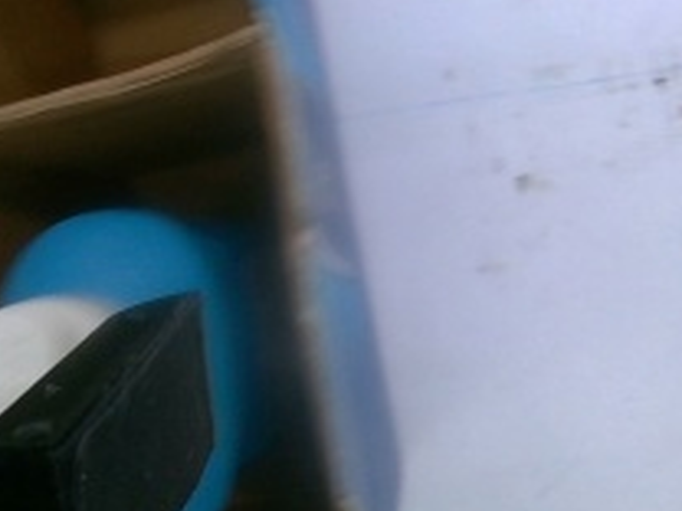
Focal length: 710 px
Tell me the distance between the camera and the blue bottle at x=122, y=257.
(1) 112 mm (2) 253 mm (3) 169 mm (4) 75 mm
(3)
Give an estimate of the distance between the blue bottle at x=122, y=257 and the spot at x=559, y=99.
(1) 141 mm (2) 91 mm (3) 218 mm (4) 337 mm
(3)
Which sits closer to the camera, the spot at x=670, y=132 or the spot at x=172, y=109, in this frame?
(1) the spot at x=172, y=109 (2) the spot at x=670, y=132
(1)
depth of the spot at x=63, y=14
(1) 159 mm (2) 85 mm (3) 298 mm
(3)
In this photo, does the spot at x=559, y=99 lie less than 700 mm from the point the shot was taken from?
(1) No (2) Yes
(2)
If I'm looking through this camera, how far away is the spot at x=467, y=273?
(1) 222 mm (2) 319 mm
(2)
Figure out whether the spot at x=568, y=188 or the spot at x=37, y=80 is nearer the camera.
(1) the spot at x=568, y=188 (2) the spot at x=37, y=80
(2)
